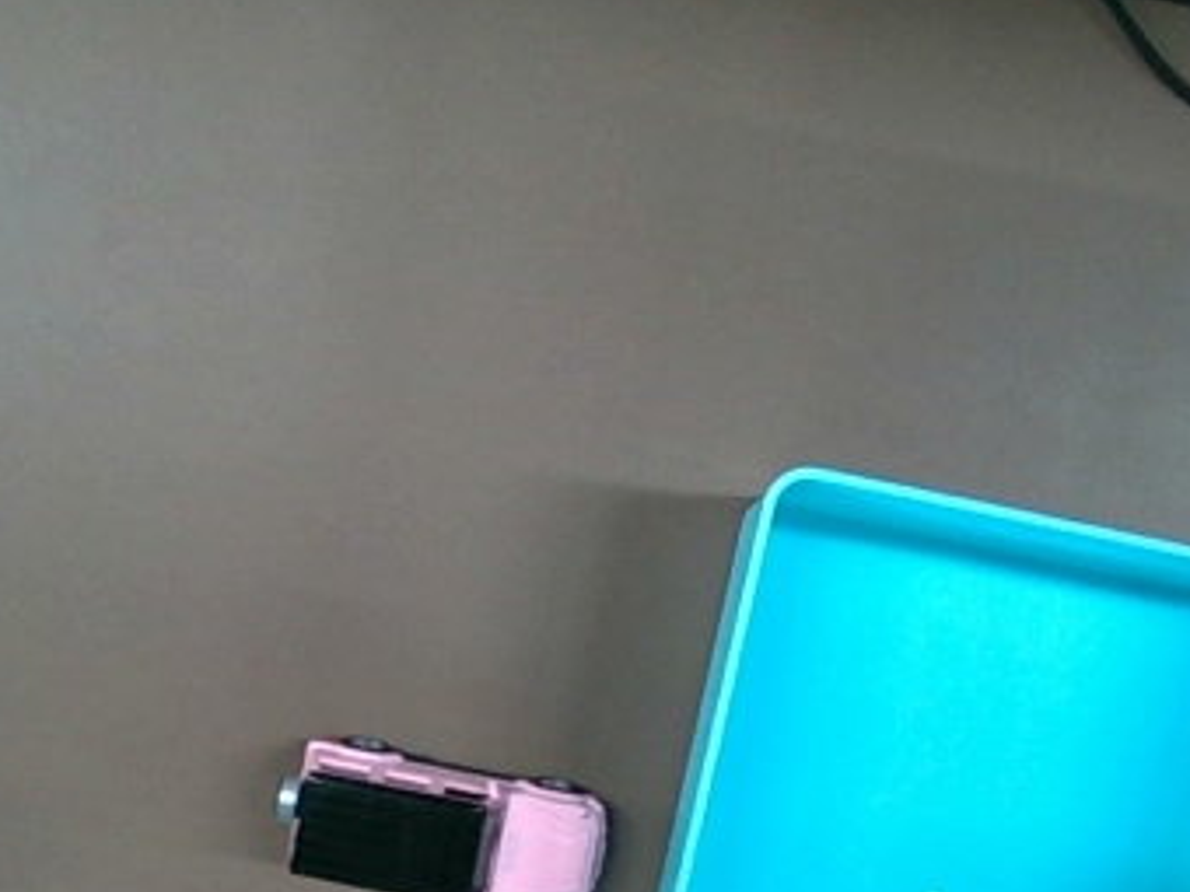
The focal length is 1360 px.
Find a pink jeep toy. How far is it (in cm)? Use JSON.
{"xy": [383, 816], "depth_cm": 51.0}
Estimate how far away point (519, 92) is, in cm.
52.8
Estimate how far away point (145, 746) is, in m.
0.560
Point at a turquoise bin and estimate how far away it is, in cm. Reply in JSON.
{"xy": [1051, 799], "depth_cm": 54.5}
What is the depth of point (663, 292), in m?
0.534
